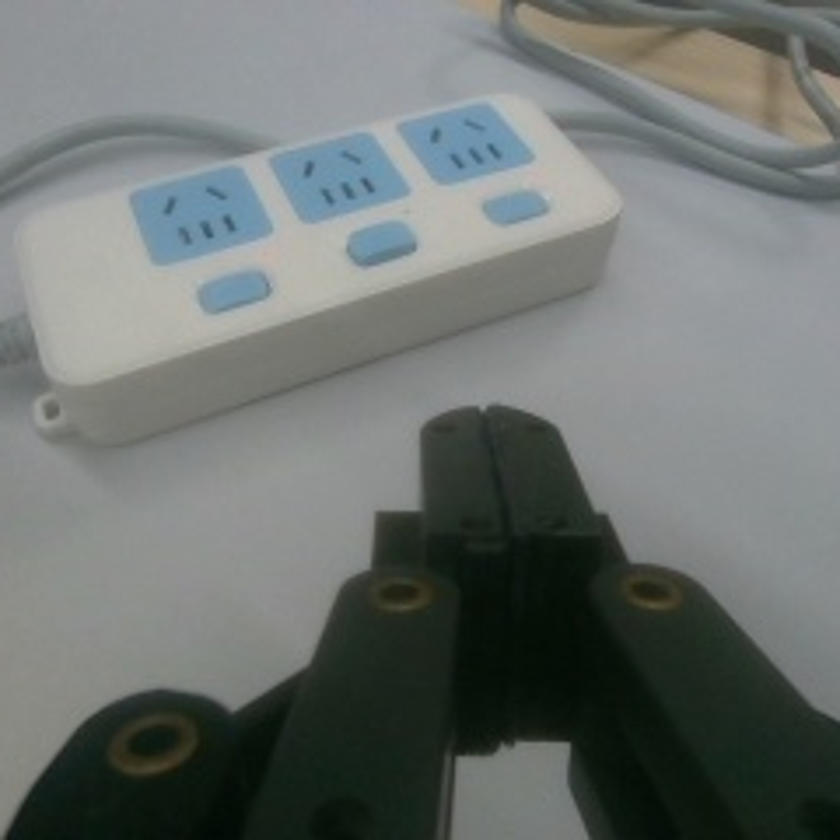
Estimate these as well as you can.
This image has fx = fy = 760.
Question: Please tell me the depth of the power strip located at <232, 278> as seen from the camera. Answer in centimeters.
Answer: 20.3 cm

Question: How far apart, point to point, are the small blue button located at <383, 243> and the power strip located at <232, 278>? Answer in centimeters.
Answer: 4.2 cm

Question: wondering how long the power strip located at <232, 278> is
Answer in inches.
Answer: 6.6 in

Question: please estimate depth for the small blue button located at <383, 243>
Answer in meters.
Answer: 0.210 m

